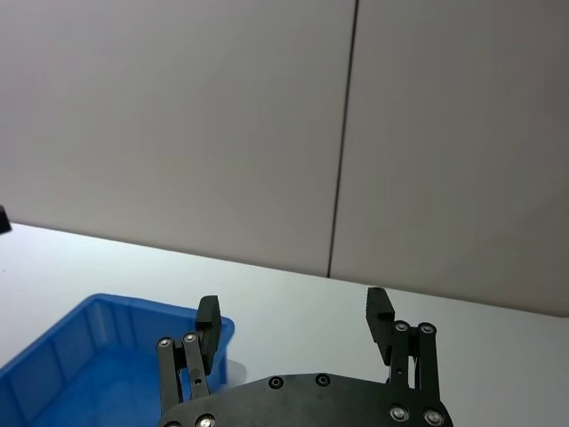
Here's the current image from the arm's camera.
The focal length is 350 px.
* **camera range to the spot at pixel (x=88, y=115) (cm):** 59.1
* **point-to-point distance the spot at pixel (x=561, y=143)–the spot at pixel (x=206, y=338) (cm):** 48.8
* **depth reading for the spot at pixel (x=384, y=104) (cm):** 46.6
